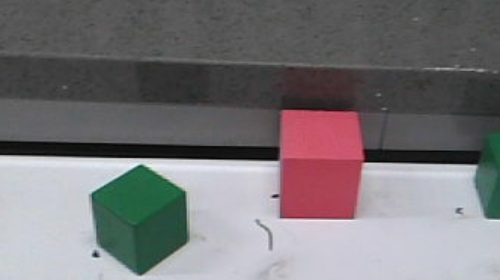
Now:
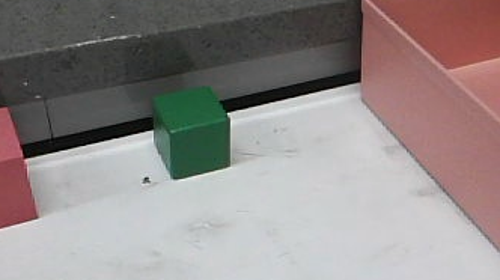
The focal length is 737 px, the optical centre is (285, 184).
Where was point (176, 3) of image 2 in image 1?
out of view
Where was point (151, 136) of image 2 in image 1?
[473, 170]
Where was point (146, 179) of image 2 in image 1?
[459, 211]
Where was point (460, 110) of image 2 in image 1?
out of view
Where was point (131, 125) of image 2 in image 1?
[456, 155]
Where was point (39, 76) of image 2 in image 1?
[392, 90]
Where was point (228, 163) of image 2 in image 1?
out of view
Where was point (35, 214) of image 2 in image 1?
[352, 215]
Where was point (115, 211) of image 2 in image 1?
[425, 232]
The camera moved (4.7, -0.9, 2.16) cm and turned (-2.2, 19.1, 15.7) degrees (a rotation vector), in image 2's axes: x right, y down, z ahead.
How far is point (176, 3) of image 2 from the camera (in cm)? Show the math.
Same point in image 1: out of view, so can't triangulate
Estimated depth ≈ 59.1 cm
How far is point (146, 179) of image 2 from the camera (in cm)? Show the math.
Same point in image 1: (459, 211)
Lens distortion: small
Corrected for the turn = (459, 211) rotated by (2.2, -19.1, -15.7) degrees = (210, 169)
Shift in x = 210 - 146 = 64 px
Pixels from centre = 210 - 285 = -75 px
Depth = (focal length * move right - pixels from centre * move ahead) / shift = (737 * 4.7 - (-75) * 2.16) / 64 = (3463.9 - (-162)) / 64 = 3625.9 / 64 = 56.7 cm
